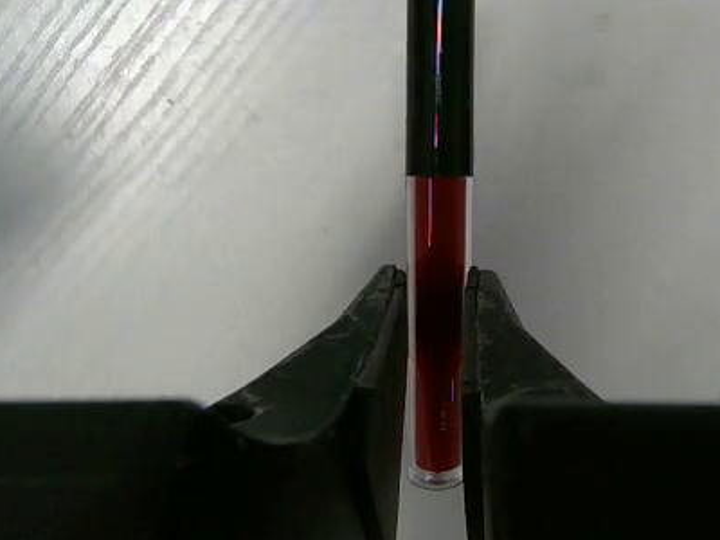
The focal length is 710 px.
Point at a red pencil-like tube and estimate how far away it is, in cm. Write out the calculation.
Pixel: (440, 0)
Opposite edges: (409, 232), (468, 232)
Span in pixels = 468 - 409 = 59 px
Actual span: about 1.1 cm
Depth = focal length * actual span / span in pixels = 710 * 1.1 / 59 = 13.2 cm
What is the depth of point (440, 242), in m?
0.135
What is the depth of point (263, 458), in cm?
4.5
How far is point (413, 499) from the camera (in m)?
0.205
